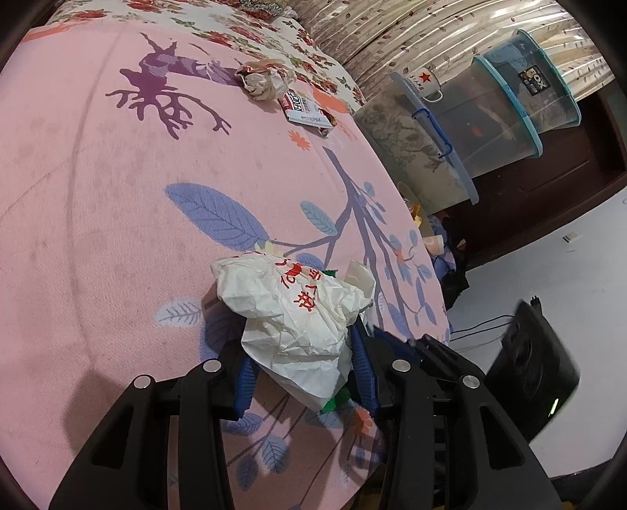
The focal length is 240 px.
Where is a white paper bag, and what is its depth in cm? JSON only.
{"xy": [299, 312], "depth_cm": 8.9}
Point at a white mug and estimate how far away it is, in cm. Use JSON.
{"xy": [425, 82], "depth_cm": 49.0}
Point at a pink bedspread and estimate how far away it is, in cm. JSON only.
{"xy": [142, 169], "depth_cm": 10.7}
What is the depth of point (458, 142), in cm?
57.2
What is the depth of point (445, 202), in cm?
62.7
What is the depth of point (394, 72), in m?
0.520
